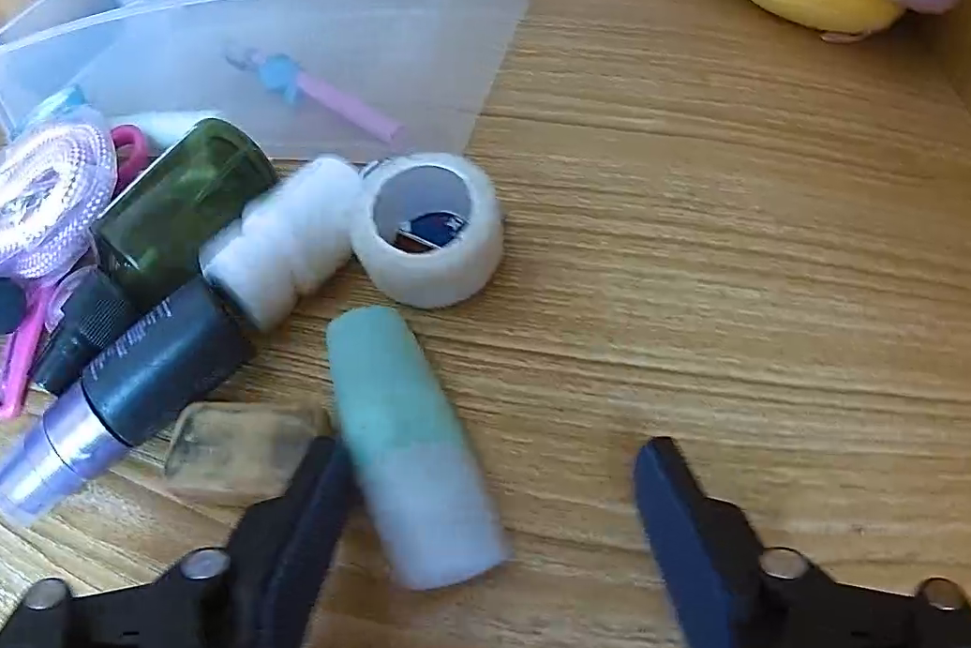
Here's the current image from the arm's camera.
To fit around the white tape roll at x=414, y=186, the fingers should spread 38 mm.
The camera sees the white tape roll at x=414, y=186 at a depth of 152 mm.
